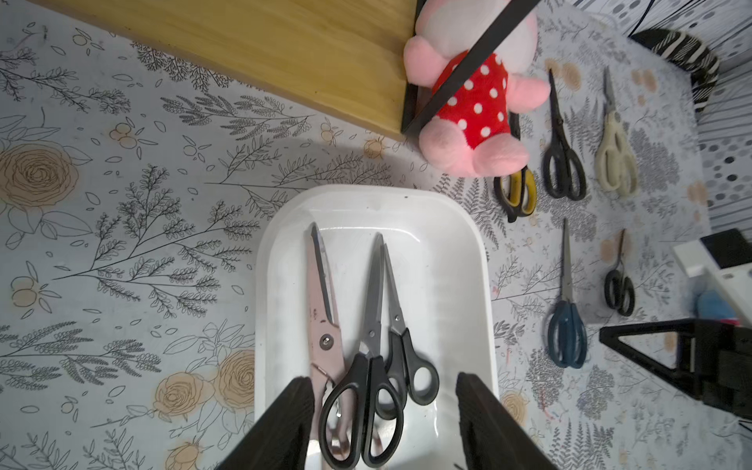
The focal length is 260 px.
Operator: To shrink the gap between the top black scissors at pixel (x=374, y=317) and the blue scissors at pixel (x=566, y=337), which way in the picture should the top black scissors at pixel (x=374, y=317) be slid, right or left?
[A] left [B] right
Robot: [B] right
Operator: Seen from the reverse side of a transparent slide of this photo, which side of the blue scissors at pixel (x=566, y=337) is the top black scissors at pixel (x=374, y=317) on: left or right?
[A] left [B] right
Robot: [B] right
